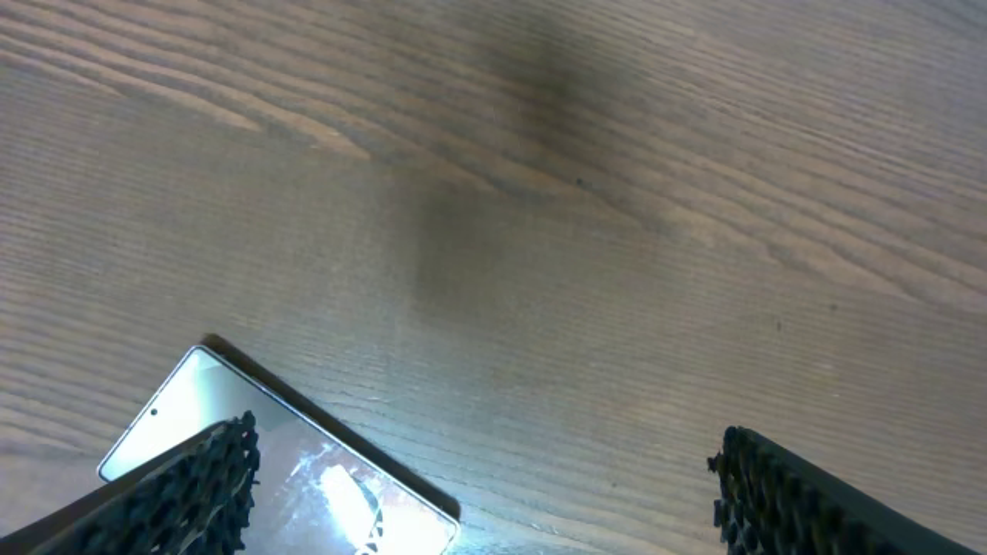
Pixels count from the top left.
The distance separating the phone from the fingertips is 190 mm.
